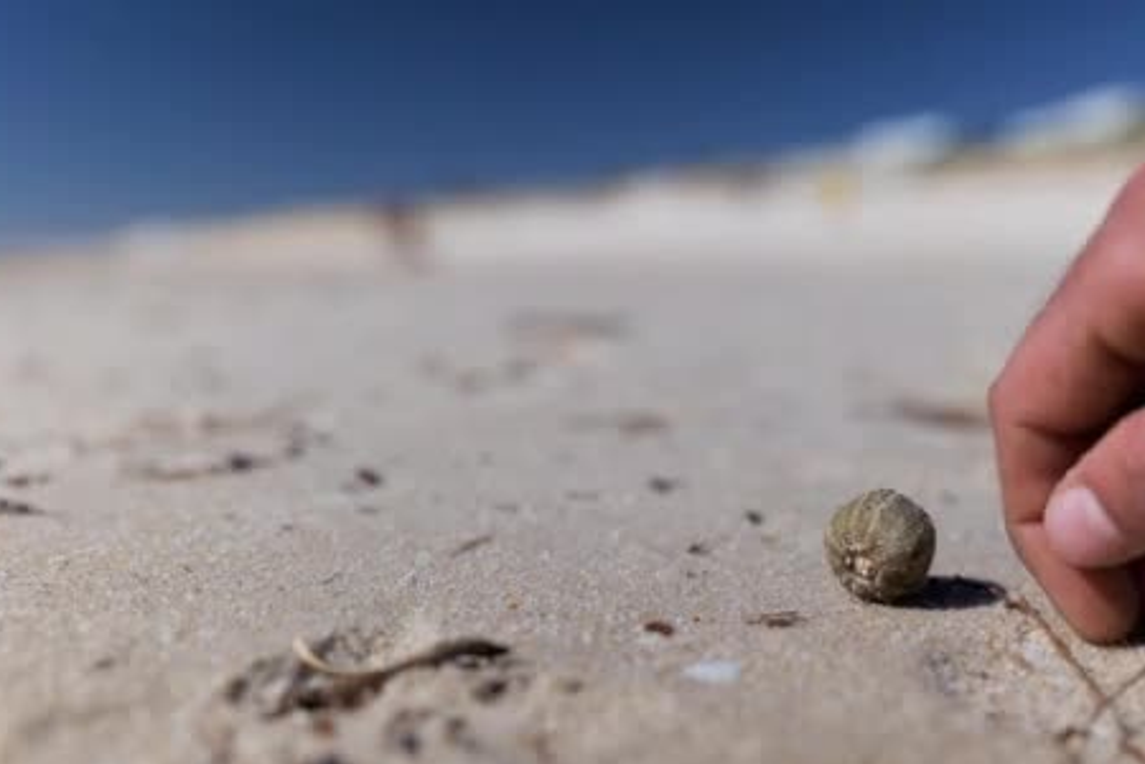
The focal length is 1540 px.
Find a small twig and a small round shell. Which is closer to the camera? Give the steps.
Small twig: at (403, 663), depth ≈ 23.5 cm
Small round shell: at (881, 546), depth ≈ 27.4 cm
Compare the depths: 23.5 < 27.4
Answer: small twig
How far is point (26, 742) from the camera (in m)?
0.212
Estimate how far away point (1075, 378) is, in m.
0.225
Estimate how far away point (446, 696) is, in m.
0.228
